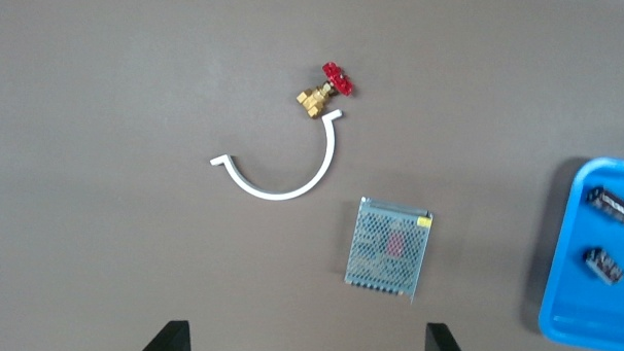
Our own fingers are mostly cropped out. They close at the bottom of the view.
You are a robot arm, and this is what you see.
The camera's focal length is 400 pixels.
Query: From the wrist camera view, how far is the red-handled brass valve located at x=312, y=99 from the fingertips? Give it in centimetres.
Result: 42.6 centimetres
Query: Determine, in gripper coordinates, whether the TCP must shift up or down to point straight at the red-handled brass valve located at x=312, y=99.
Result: up
